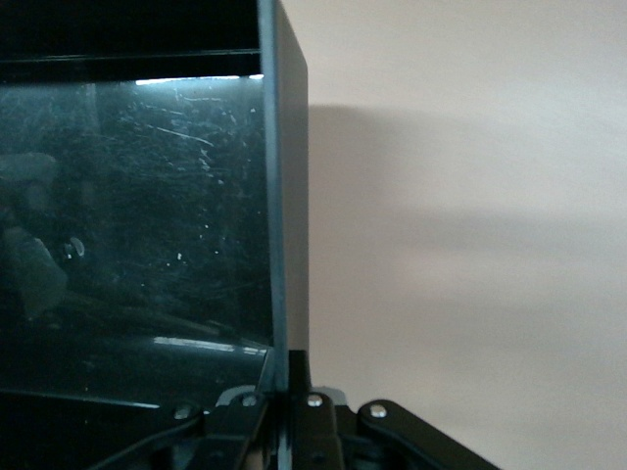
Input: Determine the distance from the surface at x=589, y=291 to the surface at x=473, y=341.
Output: The surface at x=589, y=291 and the surface at x=473, y=341 sit about 10.3 centimetres from each other.
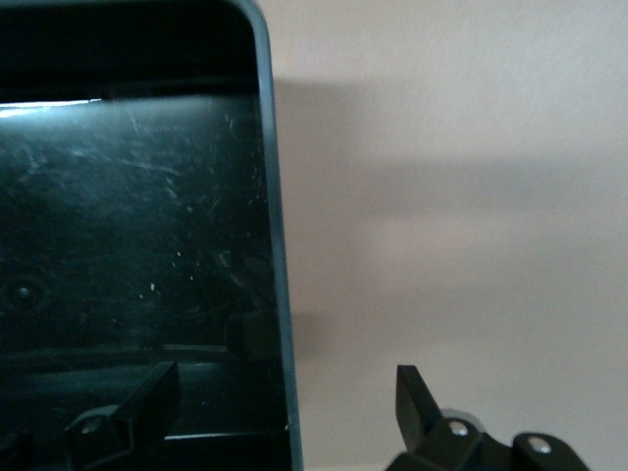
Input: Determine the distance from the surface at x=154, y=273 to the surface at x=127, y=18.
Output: The surface at x=154, y=273 and the surface at x=127, y=18 sit about 14.6 centimetres from each other.
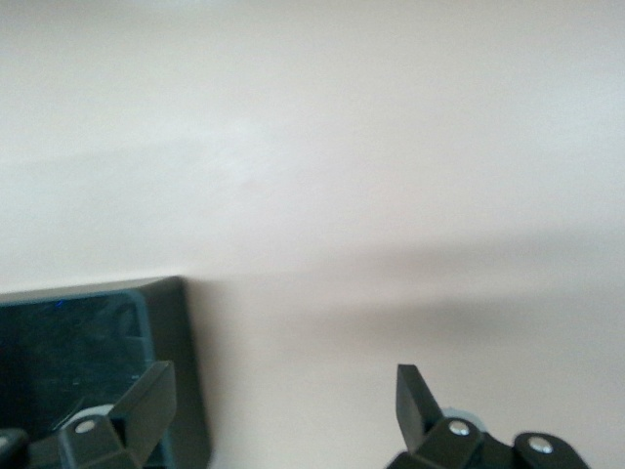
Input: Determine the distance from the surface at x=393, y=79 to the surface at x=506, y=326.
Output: The surface at x=393, y=79 and the surface at x=506, y=326 sit about 27.3 centimetres from each other.
